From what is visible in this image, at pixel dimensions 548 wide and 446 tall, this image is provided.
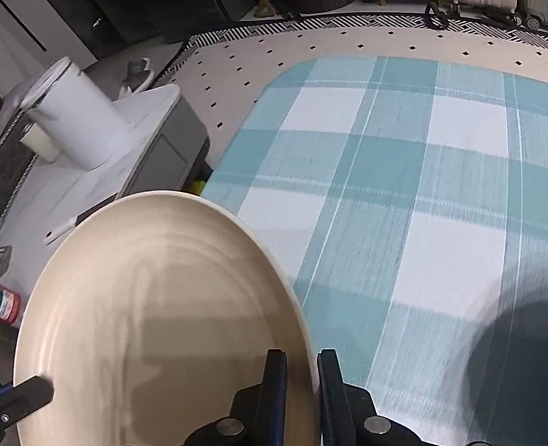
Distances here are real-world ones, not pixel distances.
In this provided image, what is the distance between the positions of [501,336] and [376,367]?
0.290 ft

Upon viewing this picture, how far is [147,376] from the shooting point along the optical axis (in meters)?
0.153

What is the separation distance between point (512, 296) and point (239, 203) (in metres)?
0.240

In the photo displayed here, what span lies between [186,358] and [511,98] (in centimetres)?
36.5

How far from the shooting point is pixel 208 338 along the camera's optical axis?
0.485ft

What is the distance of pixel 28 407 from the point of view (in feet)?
0.453

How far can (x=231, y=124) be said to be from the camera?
3.676 feet

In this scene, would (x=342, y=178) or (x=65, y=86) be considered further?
(x=65, y=86)

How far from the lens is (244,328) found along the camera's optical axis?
0.464 feet

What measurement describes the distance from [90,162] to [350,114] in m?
0.551

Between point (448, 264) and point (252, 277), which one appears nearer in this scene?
point (252, 277)

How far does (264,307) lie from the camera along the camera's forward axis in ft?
0.456

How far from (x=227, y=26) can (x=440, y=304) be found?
1.859m

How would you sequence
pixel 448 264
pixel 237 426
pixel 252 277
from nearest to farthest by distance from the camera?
pixel 237 426, pixel 252 277, pixel 448 264

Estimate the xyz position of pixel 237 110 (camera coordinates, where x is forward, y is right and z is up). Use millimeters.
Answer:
(1150, -131, 395)

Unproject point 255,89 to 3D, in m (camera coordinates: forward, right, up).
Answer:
(1.184, -0.072, 0.491)

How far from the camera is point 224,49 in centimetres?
148.7

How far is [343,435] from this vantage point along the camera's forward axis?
6.7cm

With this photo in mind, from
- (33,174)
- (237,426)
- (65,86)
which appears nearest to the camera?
(237,426)

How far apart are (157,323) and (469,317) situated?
0.633 ft

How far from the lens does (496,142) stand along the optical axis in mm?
252

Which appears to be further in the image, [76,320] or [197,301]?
[76,320]

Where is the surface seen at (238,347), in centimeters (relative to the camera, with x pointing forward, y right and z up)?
(14.0, -1.6, -5.3)
